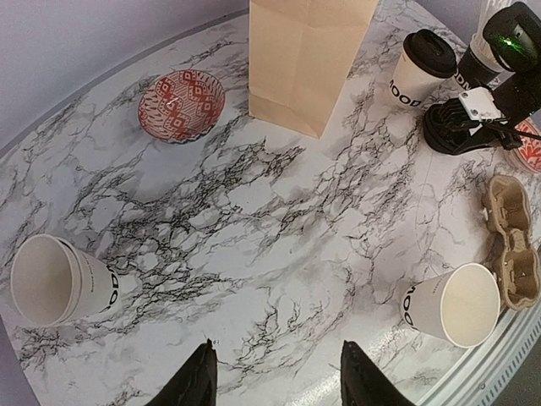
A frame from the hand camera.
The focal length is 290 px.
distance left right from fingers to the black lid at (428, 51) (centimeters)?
21.1 right
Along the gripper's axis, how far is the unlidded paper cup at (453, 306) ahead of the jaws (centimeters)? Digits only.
16.0
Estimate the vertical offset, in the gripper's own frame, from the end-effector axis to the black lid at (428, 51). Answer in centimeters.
15.5 up
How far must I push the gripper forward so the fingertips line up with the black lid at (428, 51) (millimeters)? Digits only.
318
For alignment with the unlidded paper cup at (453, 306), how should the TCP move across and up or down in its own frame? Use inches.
8.8 right and 5.9 down
